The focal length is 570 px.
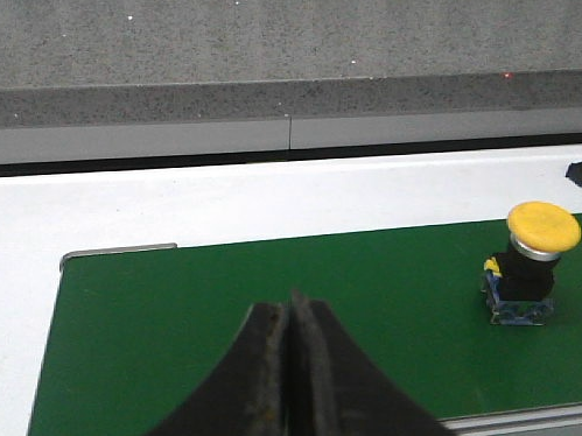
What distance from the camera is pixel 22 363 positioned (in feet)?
1.35

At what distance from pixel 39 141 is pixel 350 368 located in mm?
546

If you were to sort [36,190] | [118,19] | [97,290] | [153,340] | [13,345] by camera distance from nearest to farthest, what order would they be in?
[153,340]
[97,290]
[13,345]
[36,190]
[118,19]

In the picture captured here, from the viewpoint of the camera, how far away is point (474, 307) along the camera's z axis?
0.37 m

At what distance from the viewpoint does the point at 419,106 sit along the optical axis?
1.873 feet

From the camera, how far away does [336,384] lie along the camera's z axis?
0.08 m

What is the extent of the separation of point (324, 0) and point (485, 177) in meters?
0.28

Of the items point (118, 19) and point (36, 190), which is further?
point (118, 19)

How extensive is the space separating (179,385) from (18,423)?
0.440 ft

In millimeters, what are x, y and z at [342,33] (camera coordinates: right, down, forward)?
(55, -199, 612)

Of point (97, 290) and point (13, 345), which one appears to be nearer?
point (97, 290)

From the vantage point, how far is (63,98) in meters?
0.52

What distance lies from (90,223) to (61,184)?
0.07m

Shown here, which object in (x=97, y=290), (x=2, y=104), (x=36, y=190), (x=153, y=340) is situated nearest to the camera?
(x=153, y=340)

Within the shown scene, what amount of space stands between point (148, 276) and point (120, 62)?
10.44 inches

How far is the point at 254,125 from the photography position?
1.889ft

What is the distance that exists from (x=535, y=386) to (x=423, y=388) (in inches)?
2.47

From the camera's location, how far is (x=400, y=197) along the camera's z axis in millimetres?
559

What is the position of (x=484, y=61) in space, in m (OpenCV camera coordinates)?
(0.191, -0.155, 0.566)

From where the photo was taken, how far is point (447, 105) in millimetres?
573

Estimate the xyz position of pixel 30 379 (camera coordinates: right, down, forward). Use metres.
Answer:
(-0.181, 0.112, 0.402)

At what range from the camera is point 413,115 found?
59.1 cm
